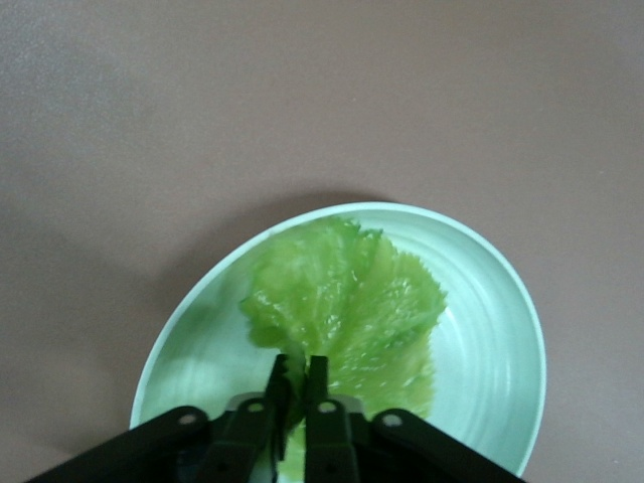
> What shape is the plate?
The plate is round.
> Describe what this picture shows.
A black gripper is at a piece of green lettuce on a pale mint plate, which sits on a plain brownish surface.
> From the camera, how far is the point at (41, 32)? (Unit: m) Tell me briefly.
Estimated at 0.143m.
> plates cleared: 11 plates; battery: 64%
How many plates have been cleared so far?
11 plates
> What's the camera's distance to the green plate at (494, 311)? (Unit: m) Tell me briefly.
Looks like 0.198m.
